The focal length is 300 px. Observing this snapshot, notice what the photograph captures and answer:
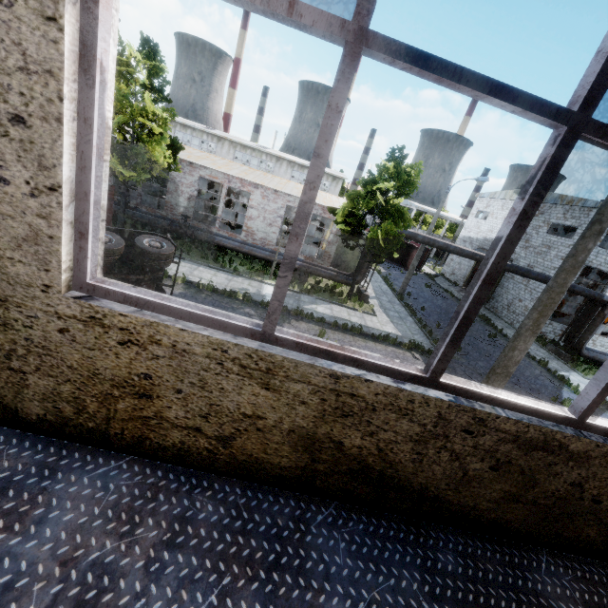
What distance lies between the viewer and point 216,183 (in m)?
29.7

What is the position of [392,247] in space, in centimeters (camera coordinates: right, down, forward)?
(479, -305, 1639)

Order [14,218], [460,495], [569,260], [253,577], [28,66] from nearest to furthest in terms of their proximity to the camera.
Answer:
1. [28,66]
2. [14,218]
3. [253,577]
4. [460,495]
5. [569,260]

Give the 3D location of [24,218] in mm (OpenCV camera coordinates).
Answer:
(-1167, -359, 1269)

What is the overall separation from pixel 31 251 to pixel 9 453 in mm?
1101

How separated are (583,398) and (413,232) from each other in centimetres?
1894

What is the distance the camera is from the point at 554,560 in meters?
1.99

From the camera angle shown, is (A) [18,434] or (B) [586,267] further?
(B) [586,267]

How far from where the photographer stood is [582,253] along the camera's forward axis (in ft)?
19.3

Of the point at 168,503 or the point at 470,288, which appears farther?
the point at 168,503

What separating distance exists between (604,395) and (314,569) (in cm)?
180

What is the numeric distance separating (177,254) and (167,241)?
7.70m

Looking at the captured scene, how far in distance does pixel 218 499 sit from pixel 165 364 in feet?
2.73

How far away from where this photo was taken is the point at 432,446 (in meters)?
1.72

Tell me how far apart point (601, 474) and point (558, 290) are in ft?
18.6

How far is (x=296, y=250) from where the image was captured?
4.52ft

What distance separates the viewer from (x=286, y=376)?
1553mm

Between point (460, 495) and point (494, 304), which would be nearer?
point (460, 495)

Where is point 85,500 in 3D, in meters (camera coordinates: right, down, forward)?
(-1.08, 0.97, 1.50)

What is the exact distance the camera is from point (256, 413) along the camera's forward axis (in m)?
1.64

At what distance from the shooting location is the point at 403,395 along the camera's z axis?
1.59 meters

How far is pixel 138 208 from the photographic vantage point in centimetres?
1992

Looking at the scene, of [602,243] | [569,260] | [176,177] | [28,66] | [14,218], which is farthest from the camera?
[602,243]
